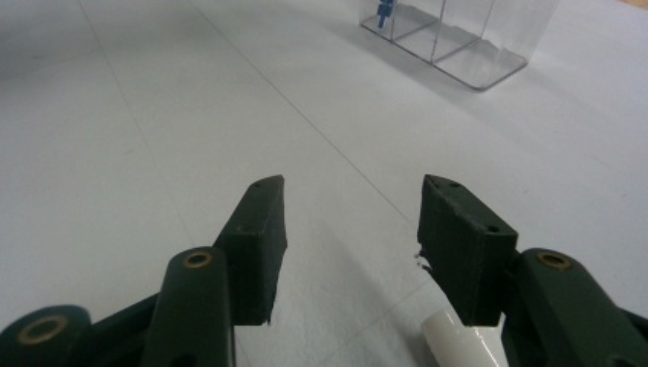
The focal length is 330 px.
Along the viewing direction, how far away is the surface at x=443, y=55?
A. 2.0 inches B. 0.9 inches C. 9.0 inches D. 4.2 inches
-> C.
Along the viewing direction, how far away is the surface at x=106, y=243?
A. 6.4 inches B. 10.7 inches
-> A.
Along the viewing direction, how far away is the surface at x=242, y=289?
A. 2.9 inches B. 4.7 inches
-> A.
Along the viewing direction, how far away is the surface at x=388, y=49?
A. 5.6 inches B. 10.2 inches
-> B.
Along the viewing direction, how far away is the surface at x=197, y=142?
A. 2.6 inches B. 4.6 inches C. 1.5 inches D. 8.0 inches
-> D.
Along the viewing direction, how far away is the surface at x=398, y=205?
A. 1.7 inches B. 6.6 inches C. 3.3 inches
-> B.
